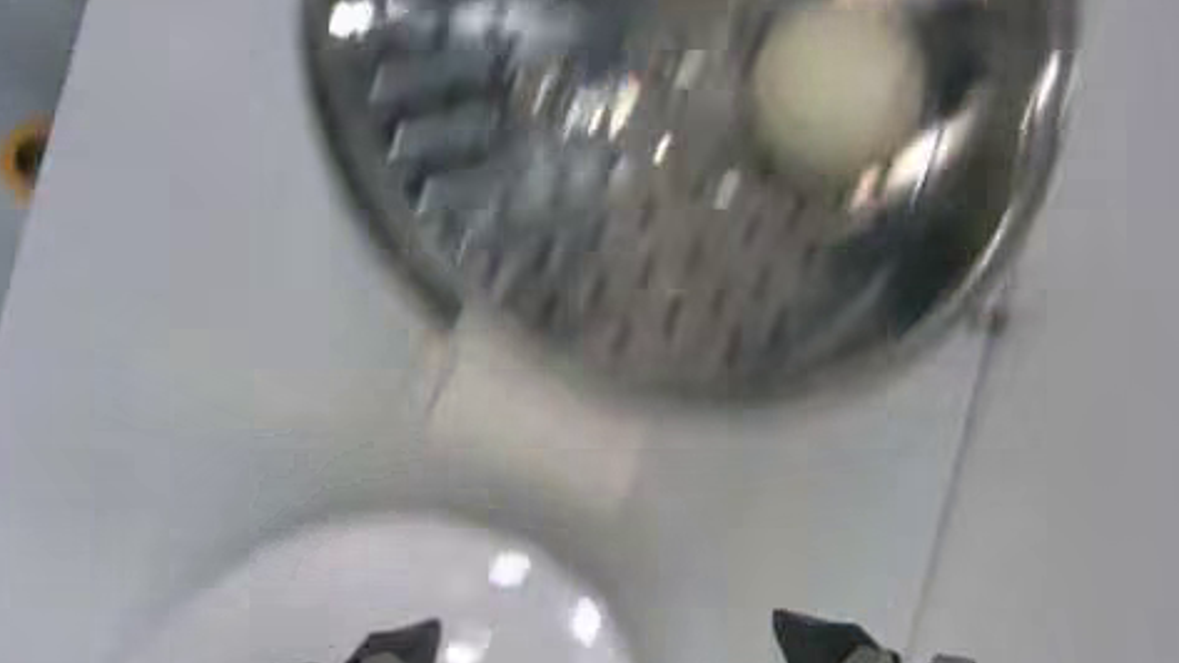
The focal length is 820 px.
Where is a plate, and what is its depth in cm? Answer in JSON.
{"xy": [325, 599], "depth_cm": 45.7}
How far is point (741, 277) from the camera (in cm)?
36.2
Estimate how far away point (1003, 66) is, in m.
0.318
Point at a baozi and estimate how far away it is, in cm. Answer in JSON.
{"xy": [838, 71], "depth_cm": 33.5}
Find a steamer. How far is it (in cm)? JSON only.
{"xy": [594, 248], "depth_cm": 34.9}
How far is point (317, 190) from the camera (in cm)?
45.5
